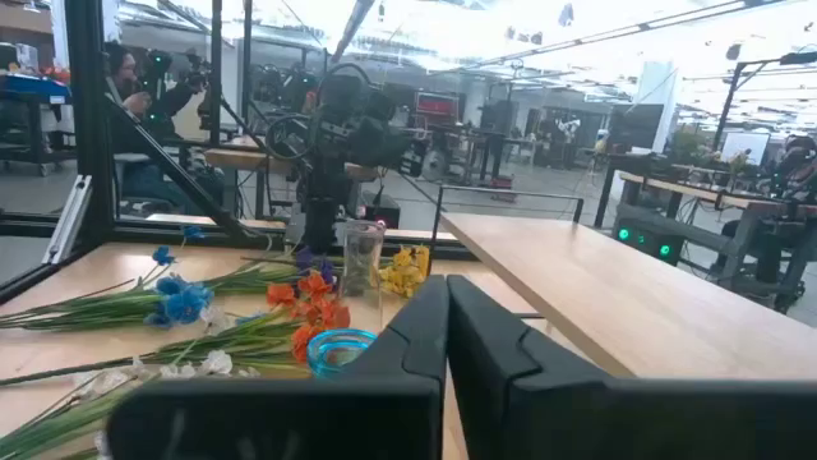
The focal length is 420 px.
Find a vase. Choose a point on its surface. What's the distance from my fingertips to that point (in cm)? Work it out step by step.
Where the fingertips would meet: pixel (448, 300), depth ≈ 10.9 cm
Vase: pixel (361, 247), depth ≈ 51.1 cm
Ahead = object depth − fingertip depth = 51.1 − 10.9 = 40.2 cm
Right of the fingertips ≈ -6.7 cm
Down from the fingertips ≈ 0.3 cm
Total distance = √(ahead² + right² + down²) = √(40.2² + (-6.7)² + 0.3²) = 40.8 cm
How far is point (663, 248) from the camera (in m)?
3.342
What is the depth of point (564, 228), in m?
0.538
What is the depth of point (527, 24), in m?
4.403
